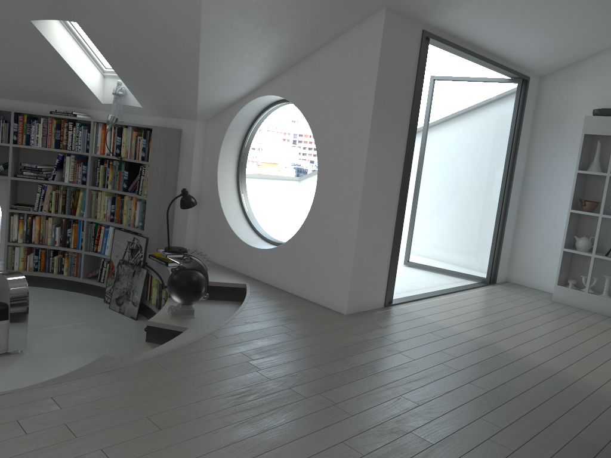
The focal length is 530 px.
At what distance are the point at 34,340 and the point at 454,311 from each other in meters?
3.83

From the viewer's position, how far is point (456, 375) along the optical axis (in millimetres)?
3351

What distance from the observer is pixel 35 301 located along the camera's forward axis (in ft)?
19.1

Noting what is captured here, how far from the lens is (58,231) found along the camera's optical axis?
6264mm

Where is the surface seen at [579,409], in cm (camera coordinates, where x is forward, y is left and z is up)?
(306, -158, -114)

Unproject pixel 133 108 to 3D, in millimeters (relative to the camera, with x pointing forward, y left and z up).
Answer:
(6139, 1991, 1211)

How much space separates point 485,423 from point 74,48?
5.37m

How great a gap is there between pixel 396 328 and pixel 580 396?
134 cm

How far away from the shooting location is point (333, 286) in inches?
175

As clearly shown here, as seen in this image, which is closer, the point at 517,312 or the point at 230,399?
the point at 230,399

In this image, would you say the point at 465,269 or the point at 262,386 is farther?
the point at 465,269

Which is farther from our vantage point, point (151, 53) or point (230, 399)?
point (151, 53)

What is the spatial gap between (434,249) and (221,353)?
82.6 ft

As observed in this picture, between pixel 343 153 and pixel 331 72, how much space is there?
0.71 m

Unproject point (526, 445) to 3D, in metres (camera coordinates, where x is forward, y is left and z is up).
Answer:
(2.59, -1.08, -1.13)

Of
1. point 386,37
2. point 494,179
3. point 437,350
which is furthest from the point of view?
point 494,179

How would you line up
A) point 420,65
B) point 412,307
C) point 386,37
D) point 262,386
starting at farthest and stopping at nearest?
point 412,307 > point 420,65 > point 386,37 > point 262,386

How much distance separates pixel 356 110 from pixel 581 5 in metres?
2.23

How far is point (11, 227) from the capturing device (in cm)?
620

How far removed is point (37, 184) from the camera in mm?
6448

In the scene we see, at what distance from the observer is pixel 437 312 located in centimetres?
472

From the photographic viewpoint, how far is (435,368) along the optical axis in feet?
11.2

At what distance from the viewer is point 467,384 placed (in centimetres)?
323
